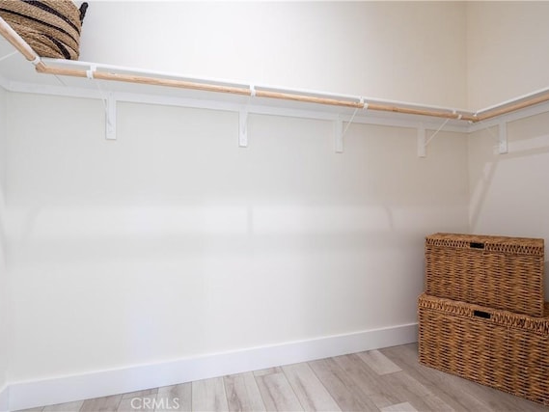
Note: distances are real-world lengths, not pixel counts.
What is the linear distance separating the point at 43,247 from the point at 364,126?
1.97m

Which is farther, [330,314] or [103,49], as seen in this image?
[330,314]

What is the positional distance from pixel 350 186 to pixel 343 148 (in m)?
0.26

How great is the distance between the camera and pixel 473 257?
1574 mm

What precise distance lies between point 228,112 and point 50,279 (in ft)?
4.12

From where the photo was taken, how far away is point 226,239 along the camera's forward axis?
158cm

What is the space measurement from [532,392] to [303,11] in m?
2.44

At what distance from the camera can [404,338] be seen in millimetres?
1925

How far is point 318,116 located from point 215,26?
0.81 metres

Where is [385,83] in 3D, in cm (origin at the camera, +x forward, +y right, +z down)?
(195, 78, -87)

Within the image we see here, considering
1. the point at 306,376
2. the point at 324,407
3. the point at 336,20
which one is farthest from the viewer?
the point at 336,20

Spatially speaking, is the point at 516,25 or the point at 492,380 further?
the point at 516,25

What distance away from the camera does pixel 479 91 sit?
2054 mm

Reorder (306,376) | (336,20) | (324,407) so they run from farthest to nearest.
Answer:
(336,20)
(306,376)
(324,407)

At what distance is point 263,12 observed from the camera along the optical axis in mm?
1693

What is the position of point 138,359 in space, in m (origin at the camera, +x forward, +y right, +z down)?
(1.43, -0.72, 0.81)

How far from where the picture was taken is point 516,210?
179 centimetres

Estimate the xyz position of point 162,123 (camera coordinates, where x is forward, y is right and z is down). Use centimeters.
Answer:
(149, -61, -45)

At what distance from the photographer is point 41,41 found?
1.09 metres

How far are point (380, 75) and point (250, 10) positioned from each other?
974 mm

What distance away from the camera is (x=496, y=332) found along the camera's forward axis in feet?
4.73

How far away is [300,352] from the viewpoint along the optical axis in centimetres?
169

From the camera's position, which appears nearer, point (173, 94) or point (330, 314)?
point (173, 94)
